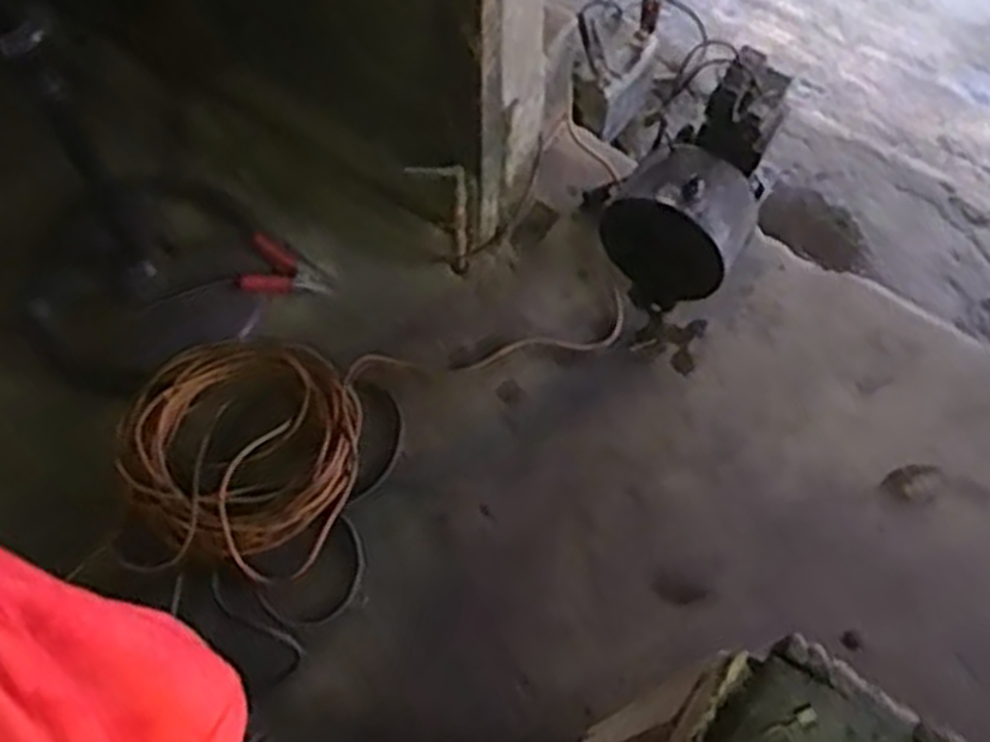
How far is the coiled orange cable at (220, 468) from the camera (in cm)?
157.3
